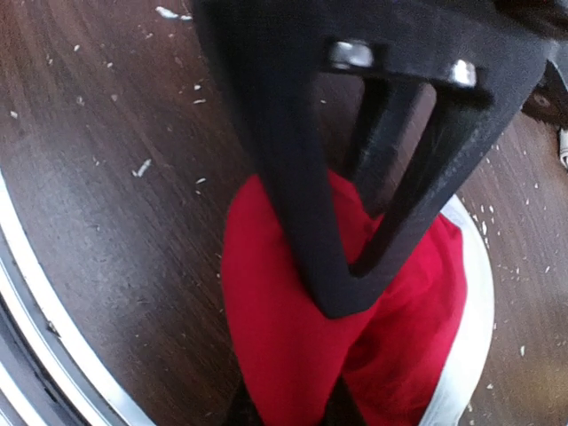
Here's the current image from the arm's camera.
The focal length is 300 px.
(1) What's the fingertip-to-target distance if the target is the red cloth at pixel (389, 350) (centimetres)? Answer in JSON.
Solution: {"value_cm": 3.4}
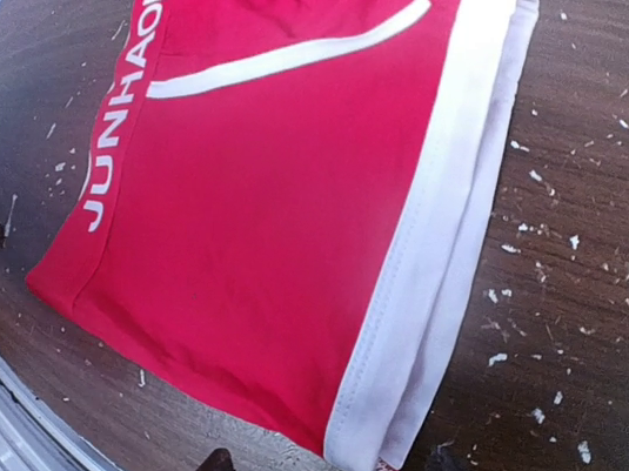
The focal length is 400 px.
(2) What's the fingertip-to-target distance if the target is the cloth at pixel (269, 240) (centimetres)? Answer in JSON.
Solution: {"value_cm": 8.1}
